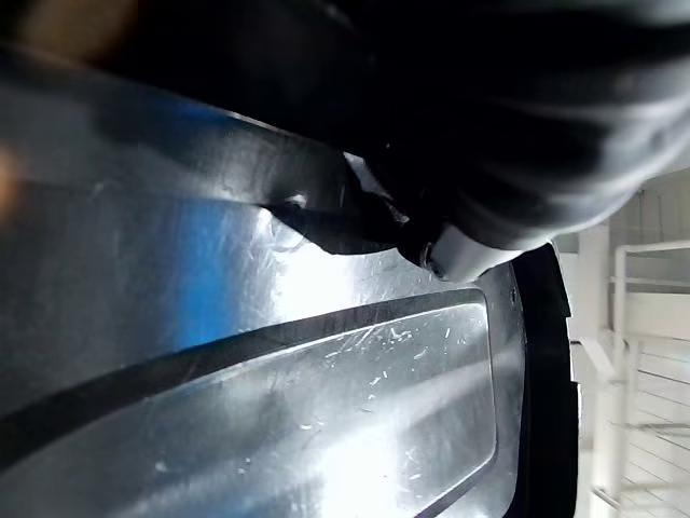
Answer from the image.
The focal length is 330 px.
point 56,468 or point 304,230 nearer camera = point 56,468
point 498,230 or point 509,410 nearer camera = point 498,230
point 19,367 or point 427,448 nearer camera = point 19,367
distance between point 509,410 and point 56,468 = 17.8 cm
